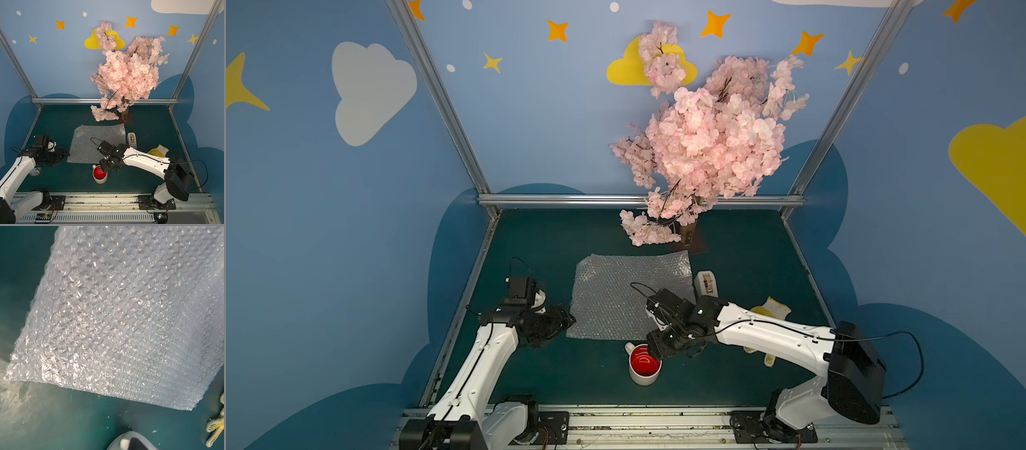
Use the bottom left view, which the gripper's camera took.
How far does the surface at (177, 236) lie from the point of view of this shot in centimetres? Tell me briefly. Approximately 22.4 cm.
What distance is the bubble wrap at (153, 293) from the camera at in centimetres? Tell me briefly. About 22.4 cm from the camera.
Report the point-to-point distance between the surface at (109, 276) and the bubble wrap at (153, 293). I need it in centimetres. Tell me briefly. It's about 6.6 cm.
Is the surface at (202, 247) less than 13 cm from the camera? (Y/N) N.
